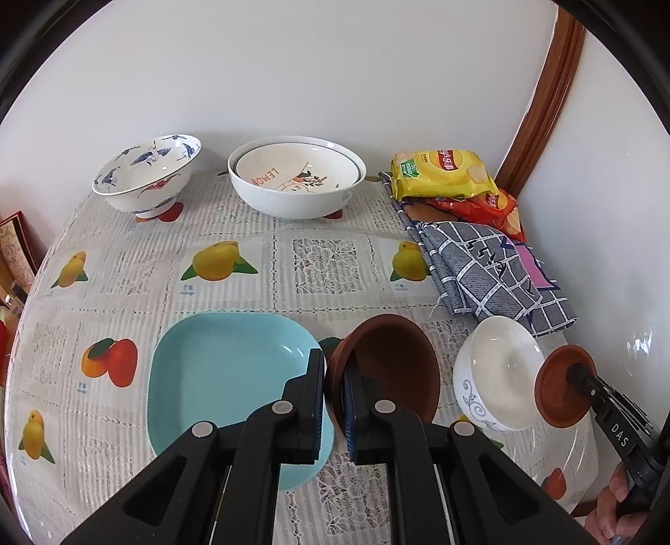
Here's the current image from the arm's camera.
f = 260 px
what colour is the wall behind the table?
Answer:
the wall is white.
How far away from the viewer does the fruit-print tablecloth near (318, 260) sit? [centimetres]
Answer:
30.6
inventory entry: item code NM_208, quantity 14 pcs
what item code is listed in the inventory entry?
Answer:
the item code listed is NM_208.
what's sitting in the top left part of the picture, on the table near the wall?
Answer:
it's a white bowl with a blue pattern on it.
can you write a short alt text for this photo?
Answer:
a robot gripper holds a brown bowl over a fruit-print tablecloth with bowls, a plate, snack packets and a folded cloth.
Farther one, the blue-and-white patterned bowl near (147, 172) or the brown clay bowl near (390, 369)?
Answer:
blue-and-white patterned bowl
